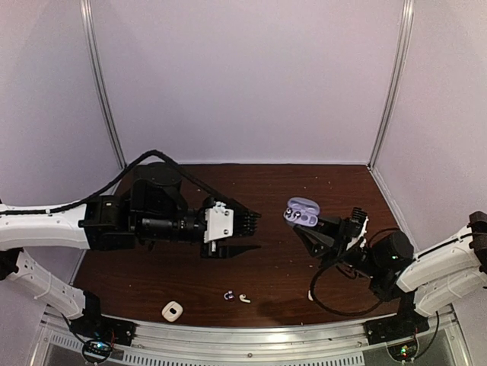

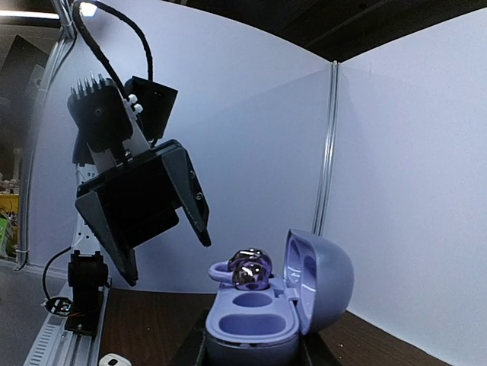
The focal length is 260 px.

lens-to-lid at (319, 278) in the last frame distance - 6.6 centimetres
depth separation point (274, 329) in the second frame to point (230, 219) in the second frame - 76.4 centimetres
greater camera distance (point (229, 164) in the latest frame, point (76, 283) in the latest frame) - Point (229, 164) in the latest frame
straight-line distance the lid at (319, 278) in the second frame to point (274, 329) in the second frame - 2.0 centimetres
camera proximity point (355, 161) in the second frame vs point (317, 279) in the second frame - Point (317, 279) in the second frame
